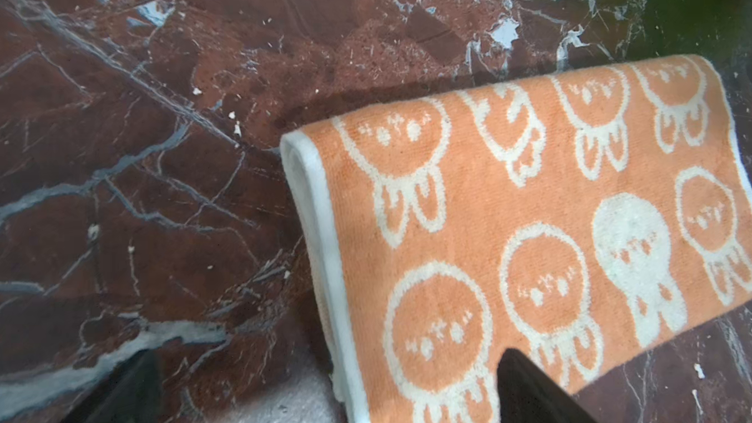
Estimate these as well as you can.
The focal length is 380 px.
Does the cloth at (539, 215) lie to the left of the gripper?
No.
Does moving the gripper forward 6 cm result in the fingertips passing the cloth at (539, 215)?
No.
